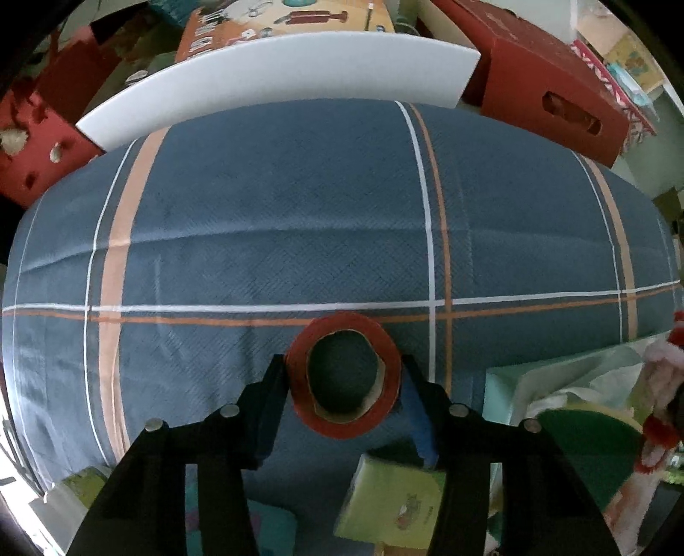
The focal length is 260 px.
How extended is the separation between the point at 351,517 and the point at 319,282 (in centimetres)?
12.2

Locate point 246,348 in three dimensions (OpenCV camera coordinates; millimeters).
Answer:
(-49, 29, 130)

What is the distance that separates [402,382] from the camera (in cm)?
11.1

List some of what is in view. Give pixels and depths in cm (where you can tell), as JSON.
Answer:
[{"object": "yellow-green packet", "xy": [393, 501]}, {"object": "white board", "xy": [278, 81], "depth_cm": 16.5}, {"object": "red tape roll", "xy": [342, 424], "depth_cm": 11.3}, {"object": "large blue plaid cushion", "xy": [299, 223], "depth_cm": 14.0}]

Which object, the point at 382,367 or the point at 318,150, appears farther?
the point at 318,150

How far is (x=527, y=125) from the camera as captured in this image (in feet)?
0.727

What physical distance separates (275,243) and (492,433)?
0.434ft

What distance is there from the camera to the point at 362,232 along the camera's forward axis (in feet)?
0.460

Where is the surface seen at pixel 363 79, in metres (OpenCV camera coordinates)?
(0.019, -0.185, 0.170)

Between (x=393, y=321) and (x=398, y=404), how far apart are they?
1.73 inches

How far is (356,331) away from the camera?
0.120 meters

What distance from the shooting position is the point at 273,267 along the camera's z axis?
0.136 m

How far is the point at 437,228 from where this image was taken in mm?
142

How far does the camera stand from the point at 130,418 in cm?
12.0

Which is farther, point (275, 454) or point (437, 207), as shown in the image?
point (437, 207)

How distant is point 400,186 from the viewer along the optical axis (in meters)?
0.146

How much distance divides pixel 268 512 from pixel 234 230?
0.166 metres

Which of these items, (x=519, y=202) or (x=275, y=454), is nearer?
(x=275, y=454)
